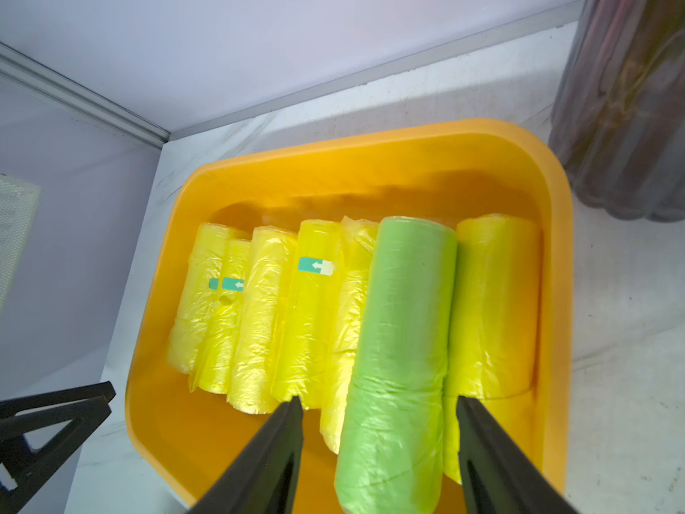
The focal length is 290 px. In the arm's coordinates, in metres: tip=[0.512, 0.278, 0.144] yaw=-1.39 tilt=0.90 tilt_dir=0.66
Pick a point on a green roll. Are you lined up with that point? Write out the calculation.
Green roll: pixel (401, 333)
Spot straight below the gripper: (431, 396)
Gap right in the picture ≈ -0.010 m
Gap up in the picture ≈ 0.027 m
Picture right, in the arm's axes = (cos(yaw), sin(yaw)) = (cos(-1.39), sin(-1.39)) = (0.180, -0.984)
Picture up, in the arm's axes = (-sin(yaw), cos(yaw)) = (0.984, 0.180)
Move = gap right * picture right + gap up * picture up = -0.010 * (0.180, -0.984) + 0.027 * (0.984, 0.180) = (0.025, 0.015) m
Target = tip + move = (0.512, 0.278) + (0.025, 0.015) = (0.537, 0.293) m
Distance to move = sqrt(0.025^2 + 0.015^2) = 0.029 m
Lined up (within 0.02 m)? 0.029 >= 0.02, so no
